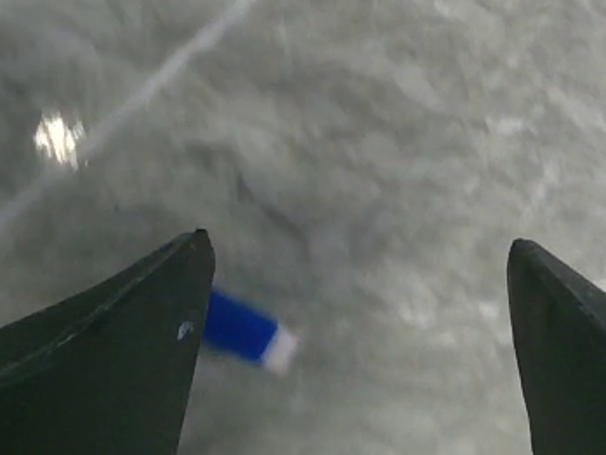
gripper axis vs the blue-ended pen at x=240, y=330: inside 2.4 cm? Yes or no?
no
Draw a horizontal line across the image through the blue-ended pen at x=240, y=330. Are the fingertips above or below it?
above
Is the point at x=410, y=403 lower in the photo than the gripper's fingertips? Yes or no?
yes
